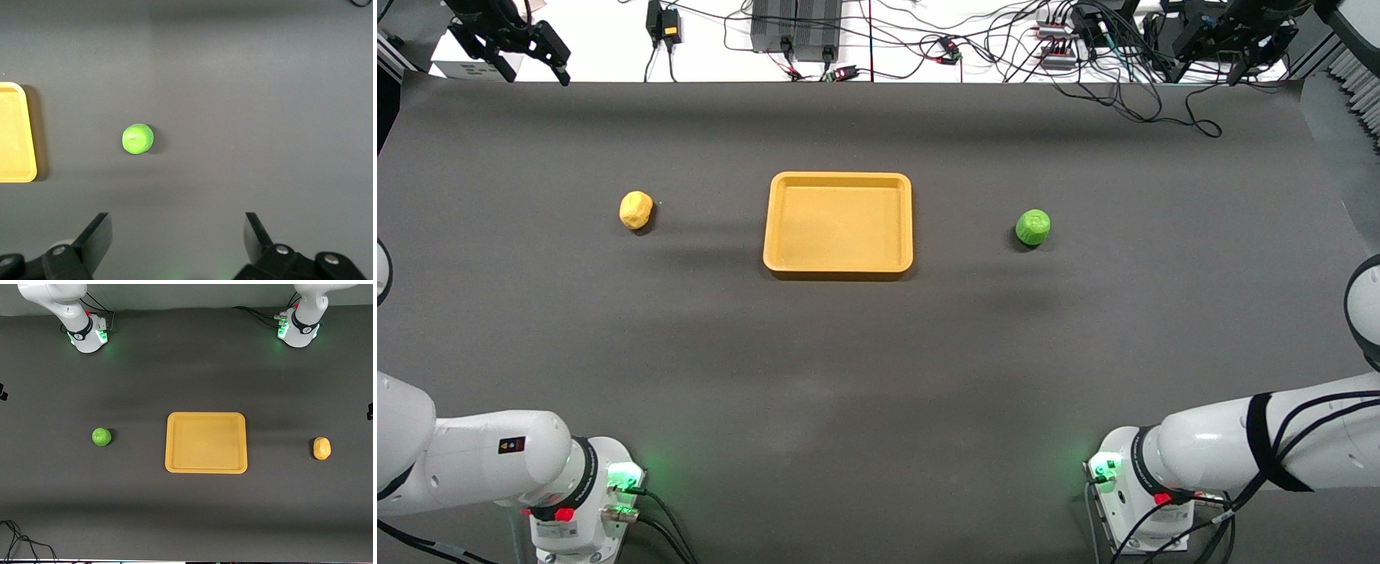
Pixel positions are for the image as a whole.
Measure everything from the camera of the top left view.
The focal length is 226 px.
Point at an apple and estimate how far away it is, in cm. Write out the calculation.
Position in the image: (137, 138)
Opposite edges: (121, 139), (153, 139)
Apparent span = 153 − 121 = 32 px
Physical span ≈ 7.7 cm
Depth = focal length × physical span ÷ apparent span = 226 × 7.7 ÷ 32 = 54.4 cm
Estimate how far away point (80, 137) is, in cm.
60.5
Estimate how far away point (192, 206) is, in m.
0.632
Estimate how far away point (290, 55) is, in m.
0.545
